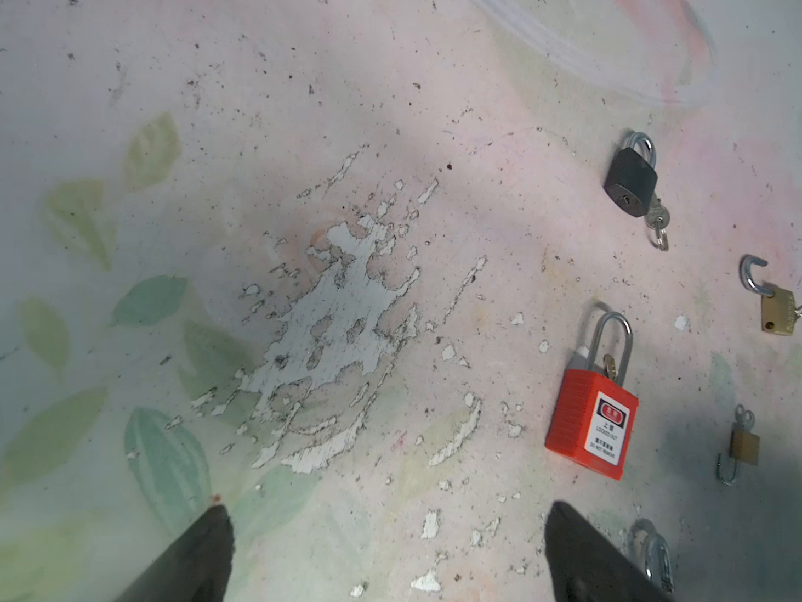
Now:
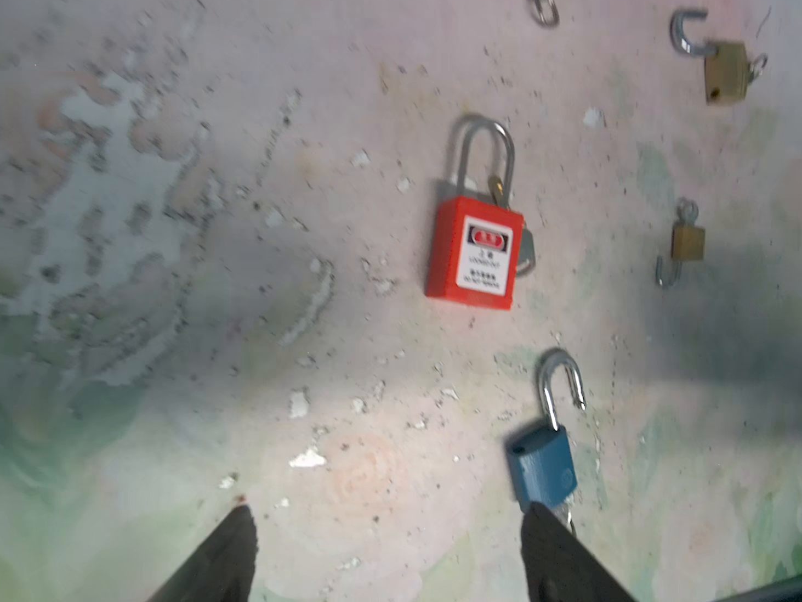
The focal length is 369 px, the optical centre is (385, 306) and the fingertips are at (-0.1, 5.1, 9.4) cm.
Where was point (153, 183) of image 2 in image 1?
[372, 304]
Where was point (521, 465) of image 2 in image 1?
out of view
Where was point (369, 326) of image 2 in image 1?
[497, 464]
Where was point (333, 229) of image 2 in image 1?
[487, 371]
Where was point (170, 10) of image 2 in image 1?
[417, 181]
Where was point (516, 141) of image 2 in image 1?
[633, 333]
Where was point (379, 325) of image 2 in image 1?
[505, 464]
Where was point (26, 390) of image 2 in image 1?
[230, 460]
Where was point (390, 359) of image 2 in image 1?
[508, 498]
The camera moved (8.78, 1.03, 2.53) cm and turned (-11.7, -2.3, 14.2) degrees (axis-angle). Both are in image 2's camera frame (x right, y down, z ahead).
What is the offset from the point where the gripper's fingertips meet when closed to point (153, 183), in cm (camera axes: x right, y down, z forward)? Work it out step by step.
In image 1: (372, 304)
Lens distortion: small
Corrected for the turn = (372, 304) rotated by (11.7, 2.3, -14.2) degrees = (377, 230)
Shift in x = 377 - 153 = 224 px
Pixels from centre = 377 - 385 = -8 px
Depth = (focal length * move right - pixels from centre * move ahead) / shift = (369 * 8.78 - (-8) * 2.53) / 224 = (3239.82 - (-20.24)) / 224 = 3260.06 / 224 = 14.6 cm
Right of the camera ~ -9.2 cm
Down from the camera ~ -4.6 cm
From the fingertips = (right, down, depth) - fingertips = (-9.2, -4.6, 14.6) - (-0.1, 5.1, 9.4) = (-9.1, -9.7, 5.2) cm
Is that point where the fingertips would close? no
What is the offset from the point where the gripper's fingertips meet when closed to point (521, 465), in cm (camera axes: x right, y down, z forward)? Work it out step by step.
In image 1: out of view, so can't triangulate
Depth ~ 19.8 cm
Right of the camera ~ 7.3 cm
Down from the camera ~ 7.9 cm
From the fingertips = (right, down, depth) - fingertips = (7.3, 7.9, 19.8) - (-0.1, 5.1, 9.4) = (7.4, 2.8, 10.4) cm
Is that point where the fingertips would close? no
